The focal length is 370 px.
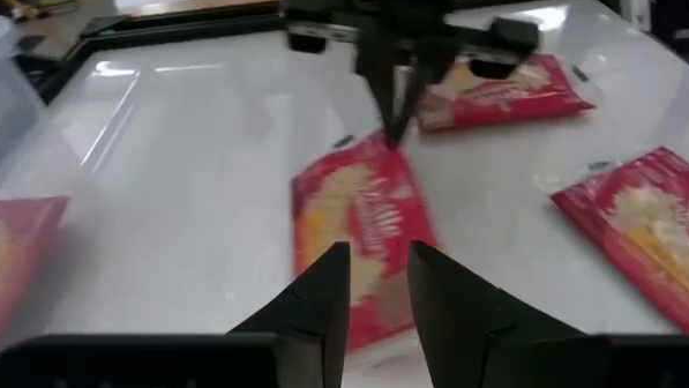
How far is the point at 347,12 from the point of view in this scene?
25.8 cm

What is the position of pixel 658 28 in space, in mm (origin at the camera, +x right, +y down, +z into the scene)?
(476, -251, 561)

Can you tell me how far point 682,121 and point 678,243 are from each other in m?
0.157

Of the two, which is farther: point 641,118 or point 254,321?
point 641,118

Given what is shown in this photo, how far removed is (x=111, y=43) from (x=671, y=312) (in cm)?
69.9

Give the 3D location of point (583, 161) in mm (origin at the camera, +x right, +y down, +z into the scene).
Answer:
(201, -28, 311)

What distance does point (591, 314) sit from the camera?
0.750ft

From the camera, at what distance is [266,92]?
43.4cm

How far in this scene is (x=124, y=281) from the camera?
278mm

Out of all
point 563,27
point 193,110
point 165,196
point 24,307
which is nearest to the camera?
point 24,307

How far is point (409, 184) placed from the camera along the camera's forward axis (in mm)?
245

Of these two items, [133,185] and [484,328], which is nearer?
[484,328]

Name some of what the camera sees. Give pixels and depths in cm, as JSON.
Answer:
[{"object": "bag", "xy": [361, 237], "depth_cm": 23.7}]

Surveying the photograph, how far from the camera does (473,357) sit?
0.063 meters

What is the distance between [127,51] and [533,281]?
60.0 cm

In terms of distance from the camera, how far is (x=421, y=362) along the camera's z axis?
221 millimetres

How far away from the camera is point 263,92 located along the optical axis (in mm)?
435

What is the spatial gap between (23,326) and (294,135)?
25.8cm
